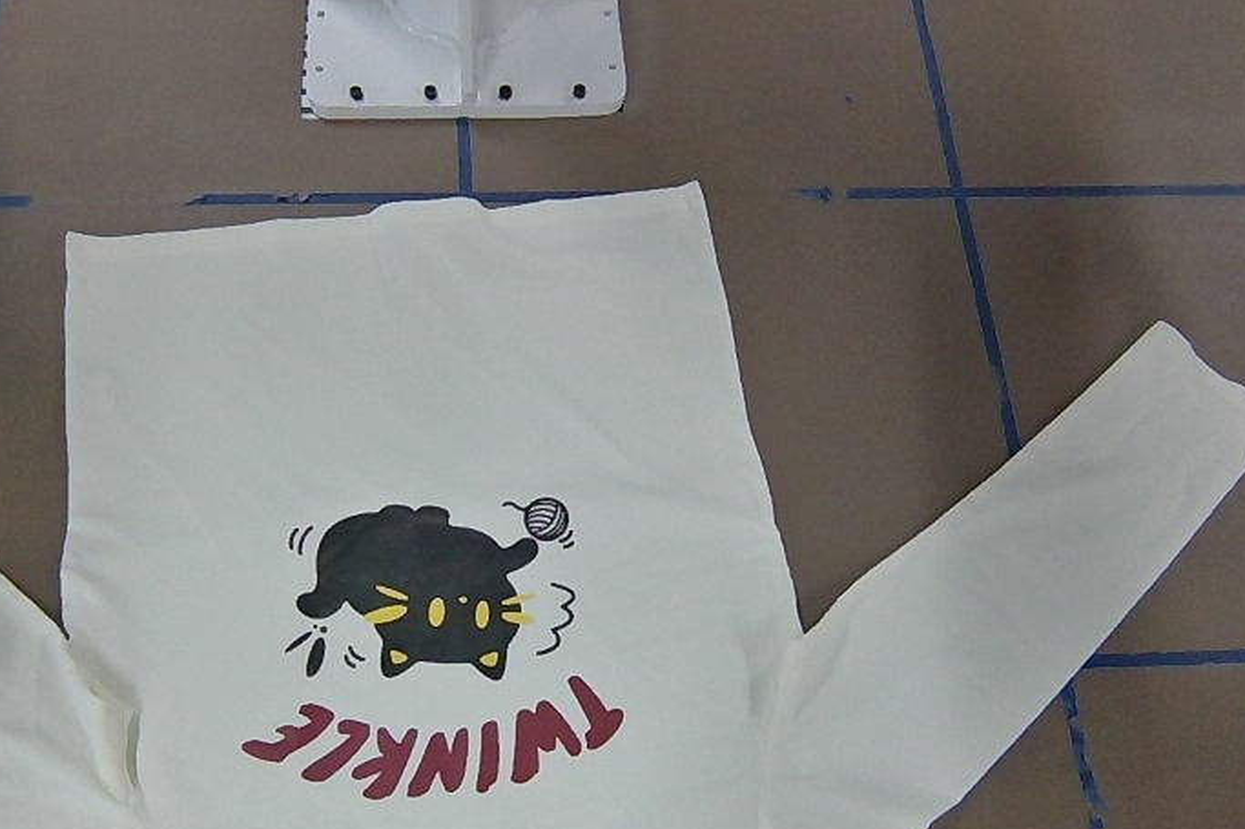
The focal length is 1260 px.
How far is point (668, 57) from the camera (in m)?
1.069
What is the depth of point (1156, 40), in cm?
111.0
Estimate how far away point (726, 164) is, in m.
1.023
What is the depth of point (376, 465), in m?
0.898
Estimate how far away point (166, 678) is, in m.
0.821
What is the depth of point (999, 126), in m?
1.064
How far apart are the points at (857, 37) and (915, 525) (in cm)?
46.2
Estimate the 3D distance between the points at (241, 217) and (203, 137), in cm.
8.9
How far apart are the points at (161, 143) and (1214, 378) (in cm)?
84.3
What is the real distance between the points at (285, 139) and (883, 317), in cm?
49.6
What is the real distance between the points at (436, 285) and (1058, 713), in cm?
53.8
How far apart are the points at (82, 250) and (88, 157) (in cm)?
10.2
